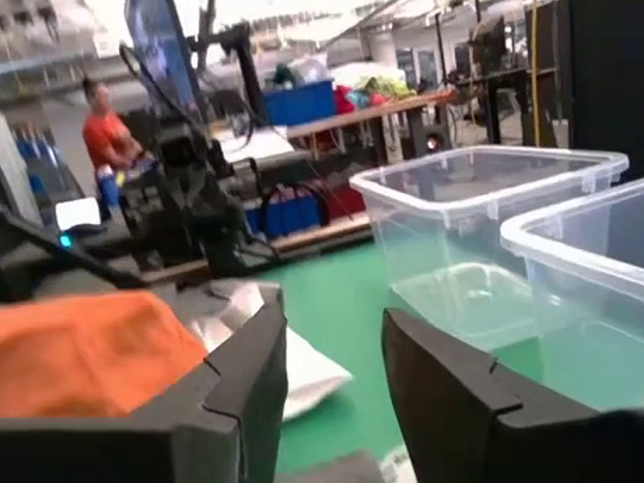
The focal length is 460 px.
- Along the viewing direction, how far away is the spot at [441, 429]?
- about 7.5 centimeters
